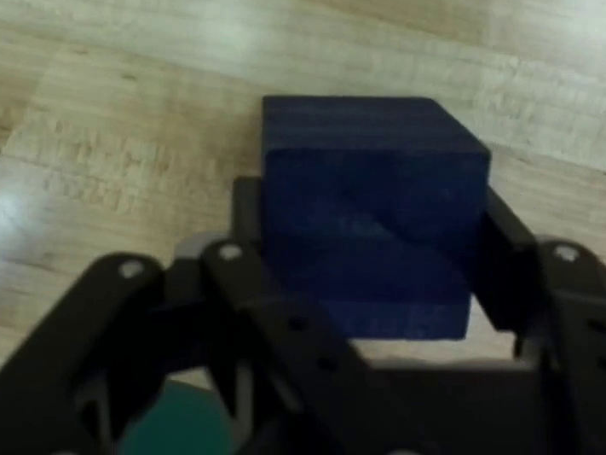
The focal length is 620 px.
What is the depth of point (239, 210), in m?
0.14
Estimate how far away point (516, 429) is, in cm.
8.3
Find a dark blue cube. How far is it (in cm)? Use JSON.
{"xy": [373, 161], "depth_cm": 14.1}
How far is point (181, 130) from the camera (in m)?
0.19
